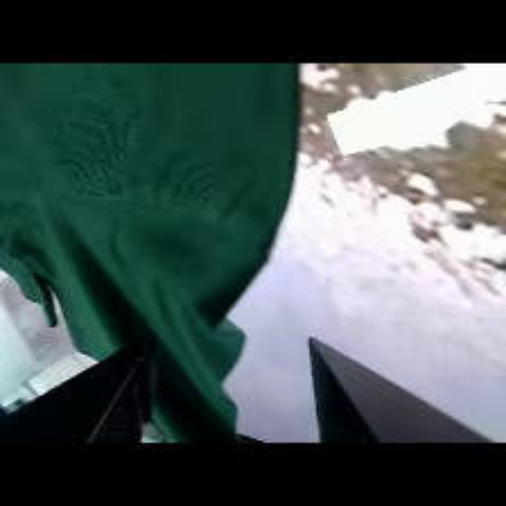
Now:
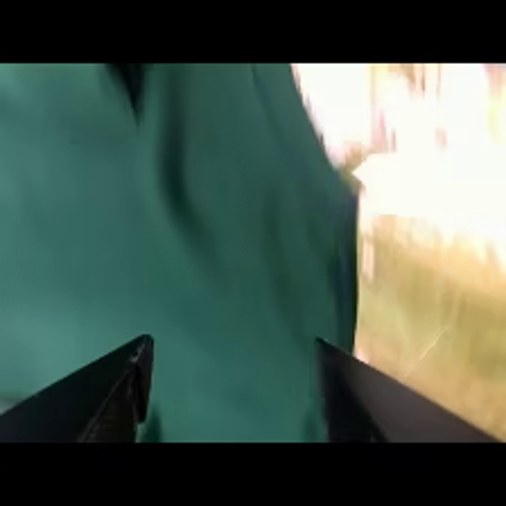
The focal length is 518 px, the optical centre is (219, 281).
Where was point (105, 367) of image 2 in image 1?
on the gripper
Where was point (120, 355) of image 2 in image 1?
on the gripper
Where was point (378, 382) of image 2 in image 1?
on the gripper
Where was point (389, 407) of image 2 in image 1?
on the gripper
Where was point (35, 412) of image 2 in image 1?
on the gripper
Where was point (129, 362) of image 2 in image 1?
on the gripper
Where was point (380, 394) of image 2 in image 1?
on the gripper
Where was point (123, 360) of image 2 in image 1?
on the gripper
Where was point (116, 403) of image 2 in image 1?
on the gripper
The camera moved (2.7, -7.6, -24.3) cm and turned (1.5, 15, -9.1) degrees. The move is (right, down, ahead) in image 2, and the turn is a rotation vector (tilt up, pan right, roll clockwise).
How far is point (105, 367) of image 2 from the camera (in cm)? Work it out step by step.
In image 1: it moves with the camera, so can't triangulate
Depth ≈ 16.2 cm
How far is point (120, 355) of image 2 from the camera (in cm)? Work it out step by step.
In image 1: it moves with the camera, so can't triangulate
Depth ≈ 17.2 cm
